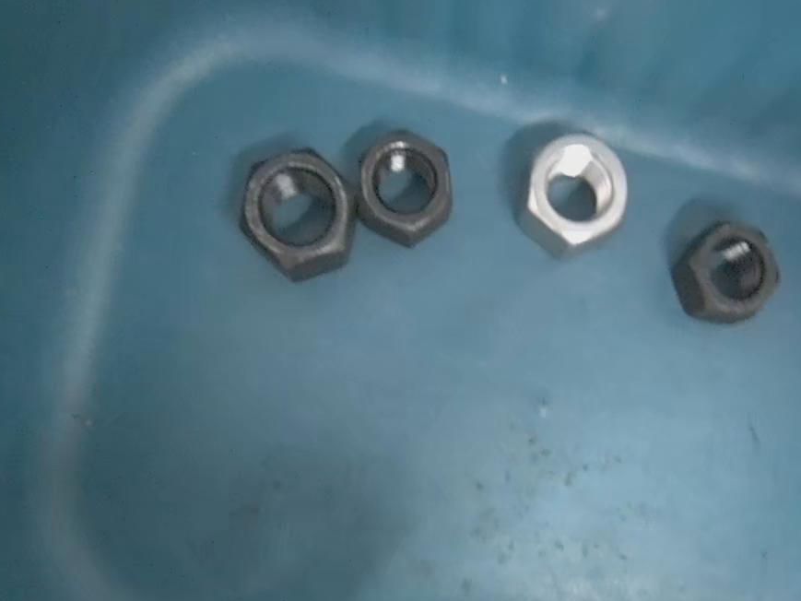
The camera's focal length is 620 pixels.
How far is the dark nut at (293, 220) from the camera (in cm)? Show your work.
Actual size ≈ 2.2 cm
Opposite edges: (261, 251), (339, 178)
Size in the image = √((339 - 261)² + (251 - 178)²) = 107 px
Depth = focal length × actual size / size in the image = 620 × 2.2 / 107 = 12.7 cm
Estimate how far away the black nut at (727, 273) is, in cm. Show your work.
Actual size ≈ 2.3 cm
Opposite edges: (678, 293), (773, 255)
Size in the image = √((773 - 678)² + (293 - 255)²) = 102 px
Depth = focal length × actual size / size in the image = 620 × 2.3 / 102 = 14.0 cm
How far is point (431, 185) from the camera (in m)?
0.14
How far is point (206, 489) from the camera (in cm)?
13.9
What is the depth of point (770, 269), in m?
0.14
